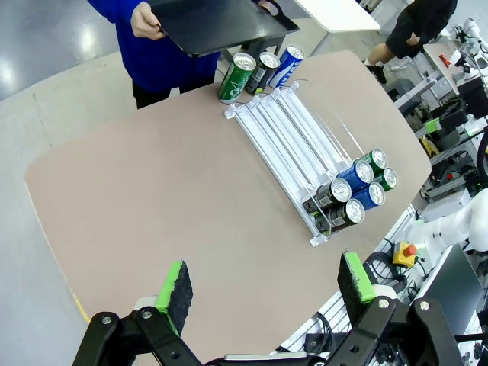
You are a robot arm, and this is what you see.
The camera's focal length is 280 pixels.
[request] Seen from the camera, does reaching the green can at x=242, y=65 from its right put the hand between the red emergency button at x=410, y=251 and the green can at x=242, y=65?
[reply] yes
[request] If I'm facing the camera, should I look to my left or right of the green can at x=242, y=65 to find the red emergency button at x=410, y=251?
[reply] left
